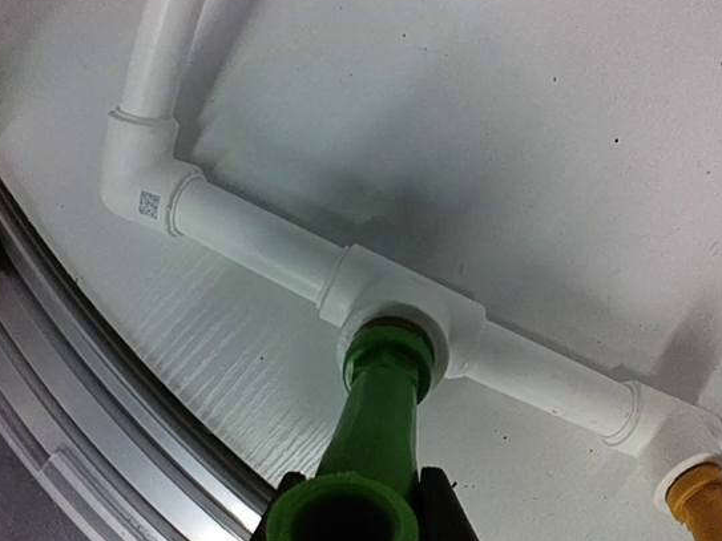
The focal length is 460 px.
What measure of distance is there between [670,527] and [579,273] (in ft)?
0.537

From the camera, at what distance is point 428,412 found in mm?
201

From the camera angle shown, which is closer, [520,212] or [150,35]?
[150,35]

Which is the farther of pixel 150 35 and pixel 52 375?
pixel 52 375

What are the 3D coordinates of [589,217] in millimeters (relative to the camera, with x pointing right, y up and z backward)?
(113, 26, -207)

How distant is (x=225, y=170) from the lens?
211mm

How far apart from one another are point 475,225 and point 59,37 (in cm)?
27.5

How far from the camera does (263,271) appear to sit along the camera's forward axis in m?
0.185

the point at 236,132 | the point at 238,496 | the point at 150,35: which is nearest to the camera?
the point at 150,35

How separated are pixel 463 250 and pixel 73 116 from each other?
224 mm

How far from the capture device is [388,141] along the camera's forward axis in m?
0.211

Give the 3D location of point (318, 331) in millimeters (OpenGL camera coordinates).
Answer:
(-19, -27, -204)

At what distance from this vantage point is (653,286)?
0.670ft

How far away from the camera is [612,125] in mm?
211

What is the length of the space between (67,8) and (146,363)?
233mm

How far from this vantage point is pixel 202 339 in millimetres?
205

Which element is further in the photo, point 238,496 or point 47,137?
point 47,137

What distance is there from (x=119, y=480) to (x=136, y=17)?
0.834ft

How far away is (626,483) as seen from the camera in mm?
196

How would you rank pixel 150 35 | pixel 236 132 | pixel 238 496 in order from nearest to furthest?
1. pixel 150 35
2. pixel 238 496
3. pixel 236 132

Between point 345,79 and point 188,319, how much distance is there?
140mm

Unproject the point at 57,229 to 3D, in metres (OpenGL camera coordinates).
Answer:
(-0.164, 0.021, -0.210)

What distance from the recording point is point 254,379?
0.665 ft
